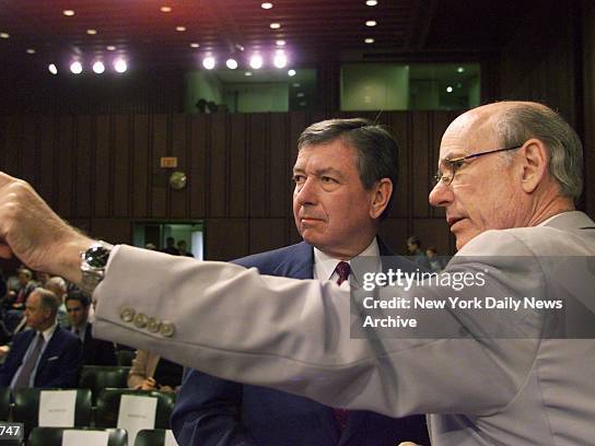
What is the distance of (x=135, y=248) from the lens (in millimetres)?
791

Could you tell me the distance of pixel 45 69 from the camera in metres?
12.4

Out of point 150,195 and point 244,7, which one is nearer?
point 244,7

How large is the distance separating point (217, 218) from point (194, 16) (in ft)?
10.8

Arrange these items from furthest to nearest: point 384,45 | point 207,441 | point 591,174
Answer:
point 384,45, point 591,174, point 207,441

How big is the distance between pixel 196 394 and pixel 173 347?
857mm

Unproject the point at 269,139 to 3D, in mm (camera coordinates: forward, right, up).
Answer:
(11457, -456, 1366)

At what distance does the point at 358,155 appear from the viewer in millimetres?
1890

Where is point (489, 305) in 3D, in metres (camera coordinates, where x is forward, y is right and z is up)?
(0.82, 0.22, -0.10)

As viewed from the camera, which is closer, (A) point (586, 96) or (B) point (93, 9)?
(A) point (586, 96)

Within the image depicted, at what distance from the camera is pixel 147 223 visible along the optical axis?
459 inches

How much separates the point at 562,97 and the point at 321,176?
707 cm

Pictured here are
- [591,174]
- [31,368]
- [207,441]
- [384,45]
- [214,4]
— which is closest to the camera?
[207,441]

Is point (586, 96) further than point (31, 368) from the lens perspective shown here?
Yes

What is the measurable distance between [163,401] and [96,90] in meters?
10.0

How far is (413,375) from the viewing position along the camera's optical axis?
2.64 feet

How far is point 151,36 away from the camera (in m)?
10.4

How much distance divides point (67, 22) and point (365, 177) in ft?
29.6

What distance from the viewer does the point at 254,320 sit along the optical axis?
0.77m

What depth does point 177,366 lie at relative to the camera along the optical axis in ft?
15.2

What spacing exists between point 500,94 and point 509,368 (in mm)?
10913

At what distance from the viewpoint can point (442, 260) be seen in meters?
1.04

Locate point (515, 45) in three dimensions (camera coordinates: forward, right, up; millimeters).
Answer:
(10152, 3144, 2561)
